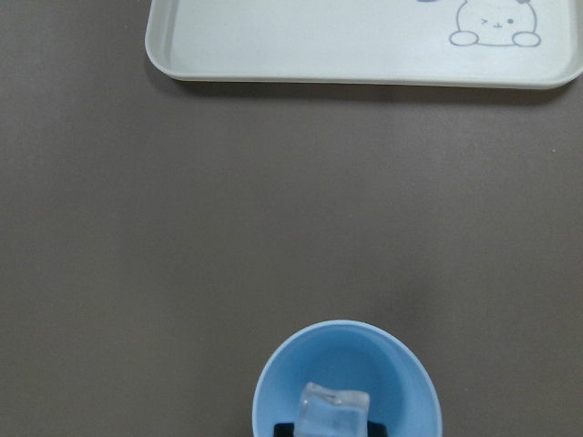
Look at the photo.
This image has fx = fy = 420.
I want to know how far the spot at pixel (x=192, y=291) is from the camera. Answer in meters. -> It's 0.274 meters away.
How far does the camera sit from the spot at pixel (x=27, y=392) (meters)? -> 0.271 meters, roughly.
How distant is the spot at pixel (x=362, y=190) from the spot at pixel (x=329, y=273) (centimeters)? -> About 5.9 centimeters.
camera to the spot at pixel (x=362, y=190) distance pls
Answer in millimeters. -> Around 277 millimeters.
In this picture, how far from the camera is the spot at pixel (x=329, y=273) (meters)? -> The camera is 0.267 meters from the spot at pixel (x=329, y=273).
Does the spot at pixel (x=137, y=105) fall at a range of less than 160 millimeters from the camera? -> no
